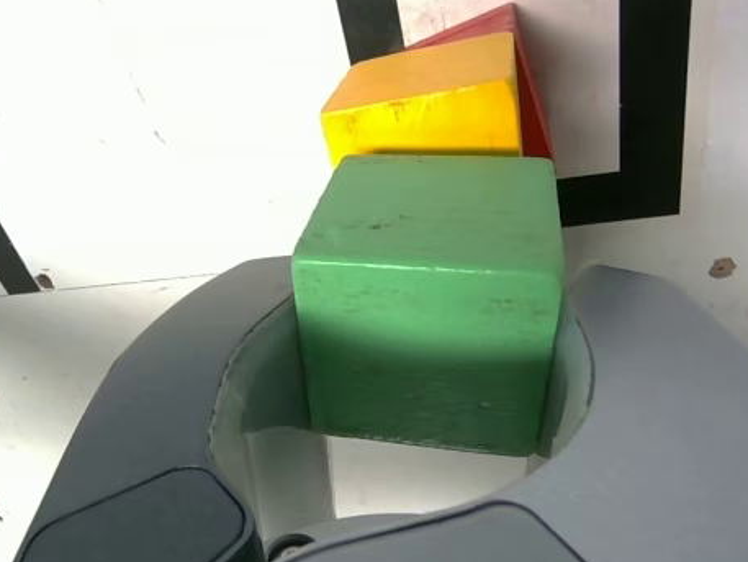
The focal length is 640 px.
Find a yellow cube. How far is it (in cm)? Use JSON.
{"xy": [442, 99], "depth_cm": 12.8}
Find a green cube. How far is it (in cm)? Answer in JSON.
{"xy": [428, 264], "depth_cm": 9.4}
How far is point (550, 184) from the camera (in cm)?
11.1
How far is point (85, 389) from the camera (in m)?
0.33
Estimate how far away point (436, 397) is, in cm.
10.5
